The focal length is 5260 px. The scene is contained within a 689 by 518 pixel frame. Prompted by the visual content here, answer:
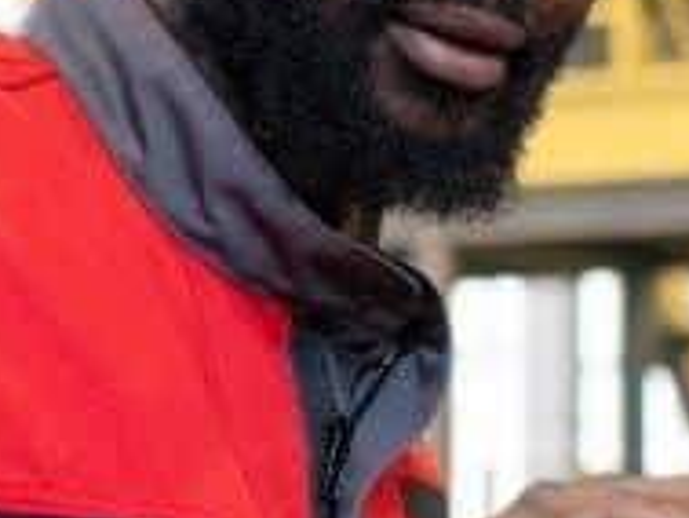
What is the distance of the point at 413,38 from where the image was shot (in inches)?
96.0

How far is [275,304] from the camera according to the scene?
2.46 metres

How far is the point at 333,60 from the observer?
2448 mm

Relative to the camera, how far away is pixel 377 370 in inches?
99.9

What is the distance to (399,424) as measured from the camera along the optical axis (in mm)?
2529

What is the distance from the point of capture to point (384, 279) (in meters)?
2.47

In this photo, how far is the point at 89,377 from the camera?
229 centimetres
